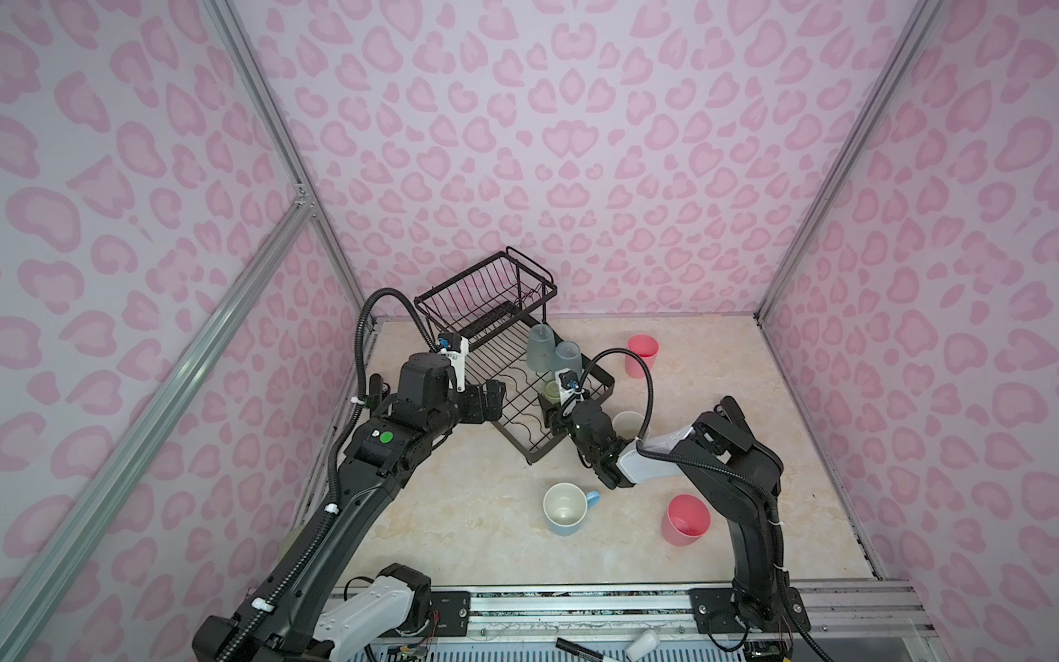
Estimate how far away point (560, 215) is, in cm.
102.0
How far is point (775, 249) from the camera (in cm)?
109.0
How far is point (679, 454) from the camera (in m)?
0.54
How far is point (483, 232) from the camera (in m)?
1.05
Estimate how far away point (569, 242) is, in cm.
107.6
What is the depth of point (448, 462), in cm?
94.5
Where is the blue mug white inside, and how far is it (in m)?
(566, 505), 0.876 m
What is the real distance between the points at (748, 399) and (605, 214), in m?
0.59
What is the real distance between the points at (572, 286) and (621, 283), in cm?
13.9
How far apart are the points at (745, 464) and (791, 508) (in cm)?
45.7
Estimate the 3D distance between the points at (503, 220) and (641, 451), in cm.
65.8
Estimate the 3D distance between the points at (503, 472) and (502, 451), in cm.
5.0
